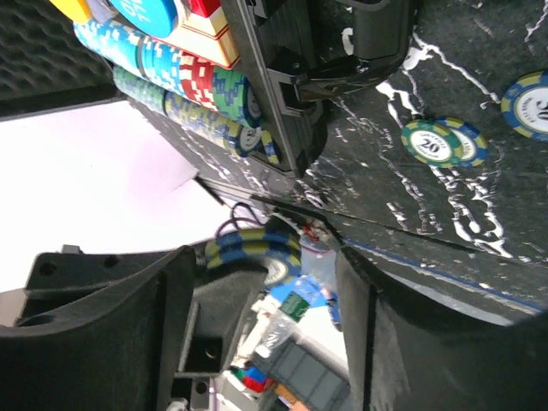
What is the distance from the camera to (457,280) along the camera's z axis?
15.22 inches

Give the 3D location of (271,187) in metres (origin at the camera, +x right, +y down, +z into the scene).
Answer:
(-0.003, -0.027, 0.542)

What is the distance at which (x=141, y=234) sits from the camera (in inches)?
30.46

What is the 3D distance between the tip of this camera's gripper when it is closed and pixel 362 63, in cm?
10.8

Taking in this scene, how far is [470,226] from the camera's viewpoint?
28.7cm

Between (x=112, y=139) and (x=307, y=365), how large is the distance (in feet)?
7.973

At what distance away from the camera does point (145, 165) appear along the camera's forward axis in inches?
29.67

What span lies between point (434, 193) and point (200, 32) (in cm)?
20.2

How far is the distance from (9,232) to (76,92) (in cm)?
38.5

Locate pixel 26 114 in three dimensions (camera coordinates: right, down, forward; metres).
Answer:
(-0.272, -0.100, 0.411)

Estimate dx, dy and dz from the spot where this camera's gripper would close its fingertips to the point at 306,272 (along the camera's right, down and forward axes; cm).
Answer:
(8.5, 14.8, 77.2)

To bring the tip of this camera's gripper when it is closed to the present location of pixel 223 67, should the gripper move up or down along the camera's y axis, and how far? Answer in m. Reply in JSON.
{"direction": "up", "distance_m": 0.094}

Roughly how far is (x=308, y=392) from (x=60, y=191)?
2.396 meters

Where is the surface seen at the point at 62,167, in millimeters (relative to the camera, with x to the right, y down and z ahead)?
(-380, -68, 673)

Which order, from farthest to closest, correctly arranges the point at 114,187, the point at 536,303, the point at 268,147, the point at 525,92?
the point at 114,187 → the point at 536,303 → the point at 268,147 → the point at 525,92

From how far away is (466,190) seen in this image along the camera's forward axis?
0.831 ft

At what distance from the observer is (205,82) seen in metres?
0.227

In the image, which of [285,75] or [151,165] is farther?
[151,165]

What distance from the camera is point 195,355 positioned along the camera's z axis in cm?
18.6

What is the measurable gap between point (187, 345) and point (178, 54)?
174 mm

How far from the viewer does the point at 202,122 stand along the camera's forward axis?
28.5 centimetres

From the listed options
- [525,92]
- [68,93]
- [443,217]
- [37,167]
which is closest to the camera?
[525,92]

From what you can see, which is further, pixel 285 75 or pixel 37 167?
pixel 37 167

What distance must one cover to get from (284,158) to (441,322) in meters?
0.213

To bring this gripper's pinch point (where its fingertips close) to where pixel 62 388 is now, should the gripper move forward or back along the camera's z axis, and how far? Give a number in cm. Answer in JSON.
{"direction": "back", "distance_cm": 8.6}

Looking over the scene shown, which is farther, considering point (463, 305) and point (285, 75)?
point (463, 305)

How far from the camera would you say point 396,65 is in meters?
0.185
